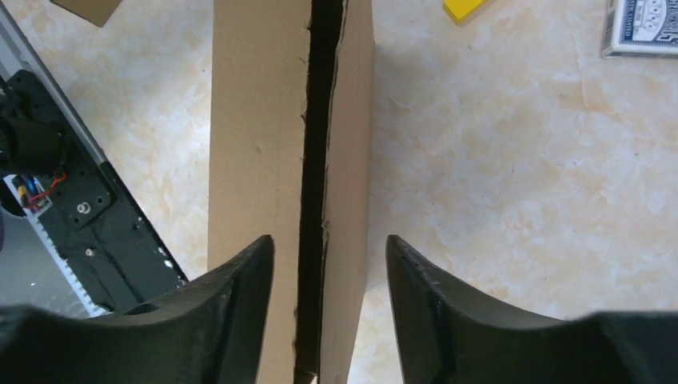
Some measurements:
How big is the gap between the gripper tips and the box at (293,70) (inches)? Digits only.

3.6

